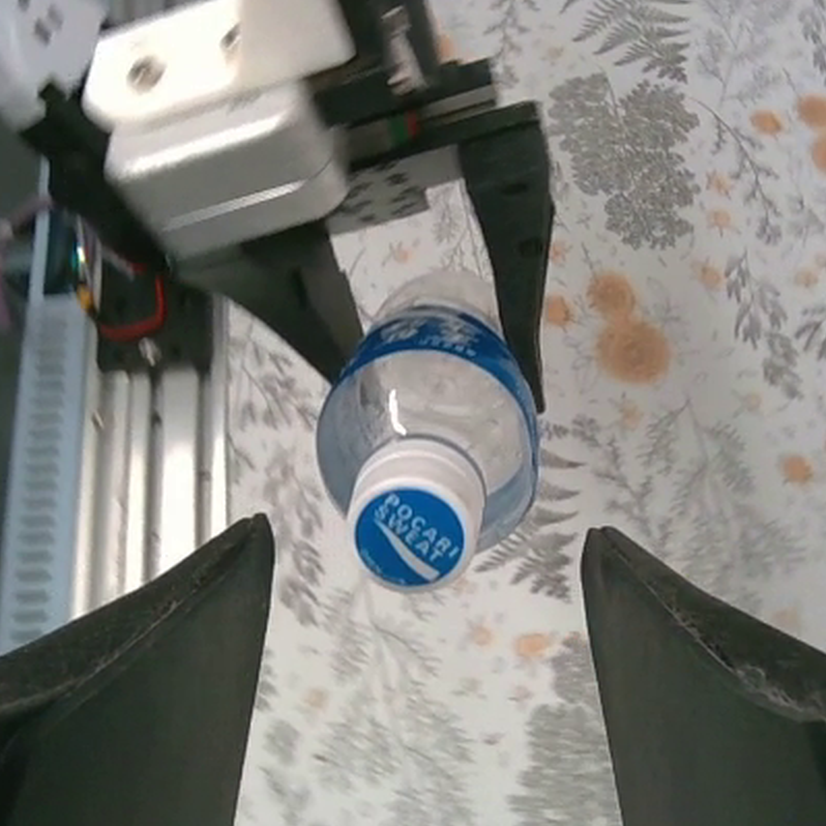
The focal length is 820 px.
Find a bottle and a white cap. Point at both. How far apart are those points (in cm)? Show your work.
Bottle: at (425, 421), depth ≈ 20.3 cm
White cap: at (417, 504), depth ≈ 17.6 cm
Offset across the image ≈ 1.8 cm
Depth offset = 20.3 - 17.6 = 2.7 cm
Distance = sqrt(offset across the image^2 + depth offset^2) = sqrt(1.8^2 + 2.7^2) = 3.2 cm
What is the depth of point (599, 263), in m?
0.54
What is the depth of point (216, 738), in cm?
11.1
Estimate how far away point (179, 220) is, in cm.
16.4
